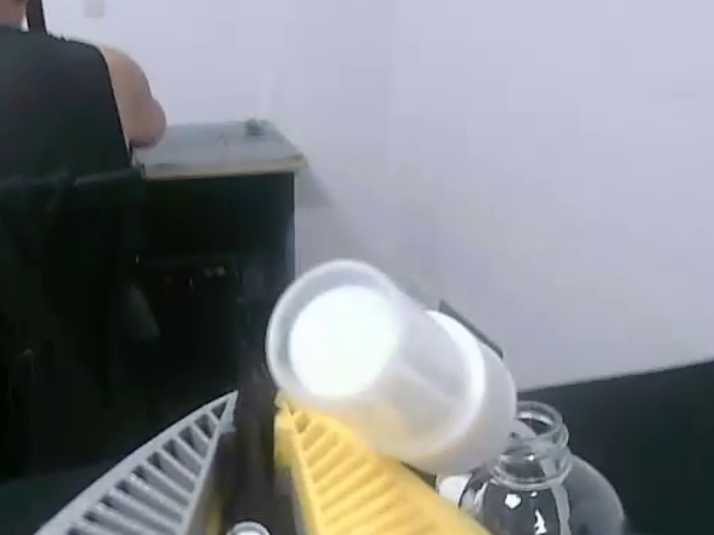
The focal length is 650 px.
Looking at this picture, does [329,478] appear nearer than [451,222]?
Yes

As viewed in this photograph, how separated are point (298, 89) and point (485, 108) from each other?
55.1 cm

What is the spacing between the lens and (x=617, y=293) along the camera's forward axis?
41.07 inches

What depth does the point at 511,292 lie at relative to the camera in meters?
1.283

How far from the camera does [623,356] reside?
1054 mm

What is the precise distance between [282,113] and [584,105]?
2.695 ft

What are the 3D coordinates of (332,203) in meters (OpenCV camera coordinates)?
(-0.064, -0.167, 1.713)

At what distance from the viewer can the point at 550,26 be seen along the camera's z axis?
3.517 feet

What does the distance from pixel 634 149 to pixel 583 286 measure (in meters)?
0.246

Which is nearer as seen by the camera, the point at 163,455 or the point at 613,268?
the point at 163,455

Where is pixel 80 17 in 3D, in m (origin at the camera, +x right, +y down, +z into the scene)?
(-0.669, -0.605, 1.559)

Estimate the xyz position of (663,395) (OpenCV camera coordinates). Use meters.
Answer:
(0.279, 0.117, 0.614)

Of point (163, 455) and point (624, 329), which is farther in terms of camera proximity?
point (624, 329)

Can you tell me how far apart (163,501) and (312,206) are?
5.380 feet

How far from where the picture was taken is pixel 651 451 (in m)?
0.535

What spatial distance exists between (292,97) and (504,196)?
0.647 meters

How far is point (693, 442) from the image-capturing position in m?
0.548

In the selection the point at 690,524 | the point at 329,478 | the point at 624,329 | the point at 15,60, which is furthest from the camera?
the point at 624,329

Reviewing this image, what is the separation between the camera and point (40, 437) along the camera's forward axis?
2.237 ft

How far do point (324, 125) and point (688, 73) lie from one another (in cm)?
93.2

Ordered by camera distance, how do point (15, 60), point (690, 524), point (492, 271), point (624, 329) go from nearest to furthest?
point (690, 524), point (15, 60), point (624, 329), point (492, 271)

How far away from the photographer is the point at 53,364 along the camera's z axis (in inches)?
25.96

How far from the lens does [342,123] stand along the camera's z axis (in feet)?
5.396
